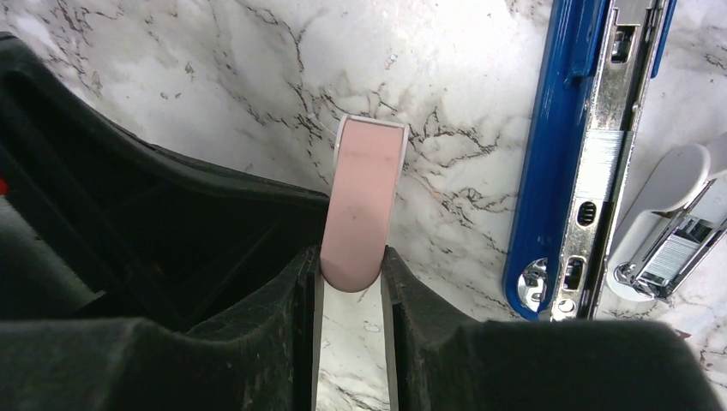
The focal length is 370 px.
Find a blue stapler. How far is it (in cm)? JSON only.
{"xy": [607, 33], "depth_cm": 11.1}
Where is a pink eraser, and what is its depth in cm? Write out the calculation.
Location: (372, 139)
Edges: (343, 291), (376, 120)
Size in the image = √((376 − 343)² + (291 − 120)²) = 174 px
True size ≈ 6.1 cm
Depth = focal length × true size / size in the image = 370 × 6.1 / 174 = 13.0 cm
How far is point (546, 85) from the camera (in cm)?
13.9
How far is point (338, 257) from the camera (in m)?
0.127
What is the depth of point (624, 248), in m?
0.152
